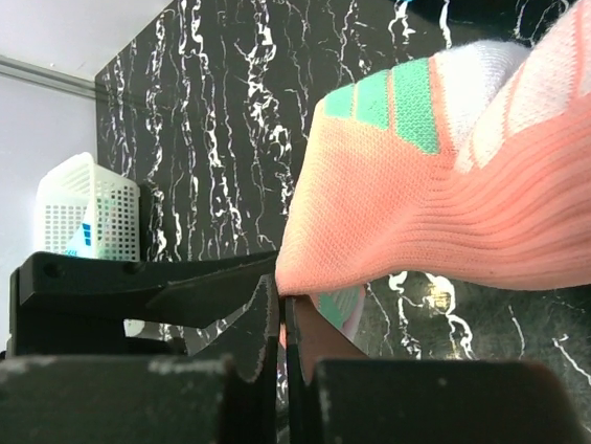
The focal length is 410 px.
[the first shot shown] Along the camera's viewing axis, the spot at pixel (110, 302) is 17.8 cm out.
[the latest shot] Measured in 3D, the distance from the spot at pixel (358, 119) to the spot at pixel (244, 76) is 48.7 cm.
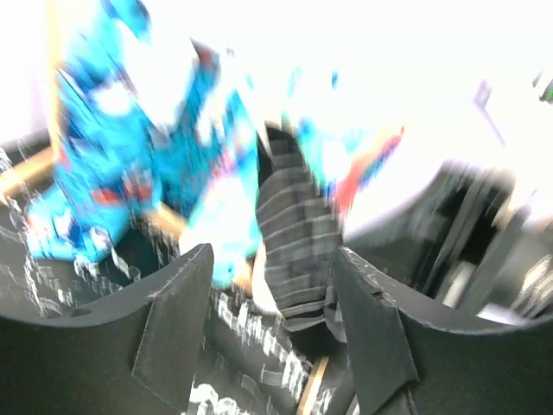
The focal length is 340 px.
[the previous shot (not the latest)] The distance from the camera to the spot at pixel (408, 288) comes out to 40.3 cm.
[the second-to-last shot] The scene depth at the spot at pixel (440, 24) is 39.9 cm.
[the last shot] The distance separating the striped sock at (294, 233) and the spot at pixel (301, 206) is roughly 1.9 cm.
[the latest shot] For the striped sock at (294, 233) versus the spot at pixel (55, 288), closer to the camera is the striped sock at (294, 233).
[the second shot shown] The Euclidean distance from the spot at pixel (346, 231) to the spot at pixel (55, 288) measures 46.7 cm.
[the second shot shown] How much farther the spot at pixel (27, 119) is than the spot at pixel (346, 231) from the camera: 36.5 cm.
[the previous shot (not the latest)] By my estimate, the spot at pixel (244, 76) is 58.3 cm from the camera.
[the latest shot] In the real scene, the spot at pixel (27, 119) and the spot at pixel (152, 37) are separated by 45.0 cm, point to point.
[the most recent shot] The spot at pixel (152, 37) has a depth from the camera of 27.7 cm.
